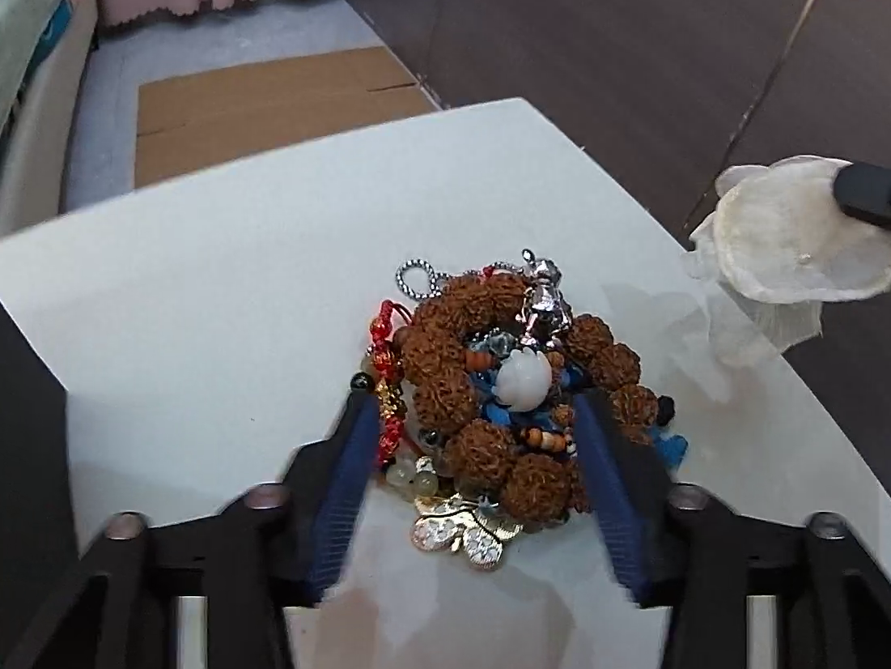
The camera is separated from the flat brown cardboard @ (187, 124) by 0.906 m.
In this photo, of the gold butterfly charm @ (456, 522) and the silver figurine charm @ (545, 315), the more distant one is the silver figurine charm.
